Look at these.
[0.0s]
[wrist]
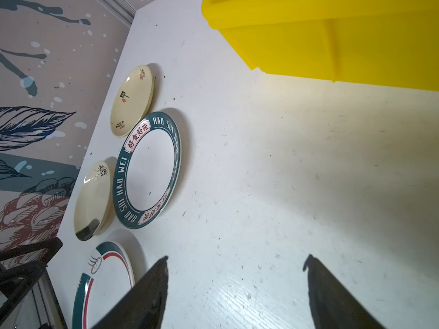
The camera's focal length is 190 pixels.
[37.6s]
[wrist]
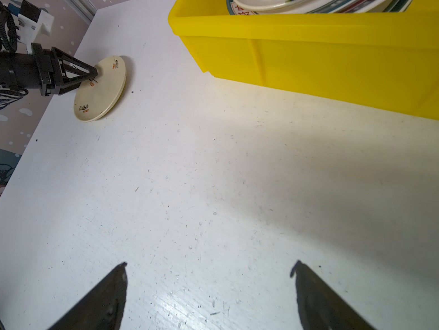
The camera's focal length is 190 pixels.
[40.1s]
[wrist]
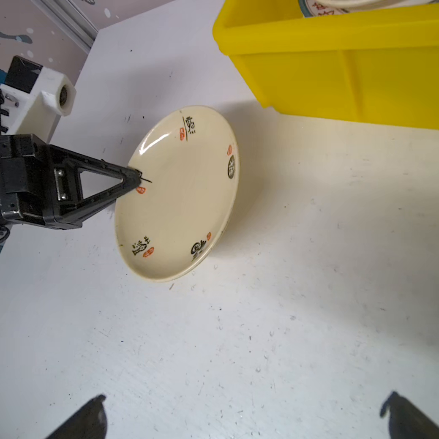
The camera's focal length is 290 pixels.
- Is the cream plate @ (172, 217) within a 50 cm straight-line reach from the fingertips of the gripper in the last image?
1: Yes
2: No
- 1
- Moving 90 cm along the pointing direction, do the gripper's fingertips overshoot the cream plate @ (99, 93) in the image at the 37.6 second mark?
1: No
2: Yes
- 2
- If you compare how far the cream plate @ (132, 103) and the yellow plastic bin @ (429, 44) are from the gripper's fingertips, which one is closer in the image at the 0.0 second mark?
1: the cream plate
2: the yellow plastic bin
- 2
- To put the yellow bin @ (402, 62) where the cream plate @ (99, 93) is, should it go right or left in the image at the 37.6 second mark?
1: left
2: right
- 1
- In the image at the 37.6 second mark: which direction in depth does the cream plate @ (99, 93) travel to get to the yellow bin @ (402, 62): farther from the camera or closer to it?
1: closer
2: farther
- 1
